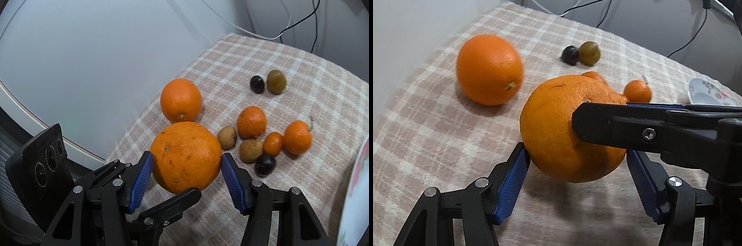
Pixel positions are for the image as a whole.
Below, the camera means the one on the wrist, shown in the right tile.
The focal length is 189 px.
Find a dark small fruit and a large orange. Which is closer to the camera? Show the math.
Dark small fruit: at (570, 54), depth ~ 25.5 cm
Large orange: at (548, 119), depth ~ 10.1 cm
Compare the depths: 10.1 < 25.5
Closer to the camera: large orange
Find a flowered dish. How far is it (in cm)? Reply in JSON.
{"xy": [705, 91], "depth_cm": 30.0}
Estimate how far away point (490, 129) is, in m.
0.156
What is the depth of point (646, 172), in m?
0.086
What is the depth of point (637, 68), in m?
0.315
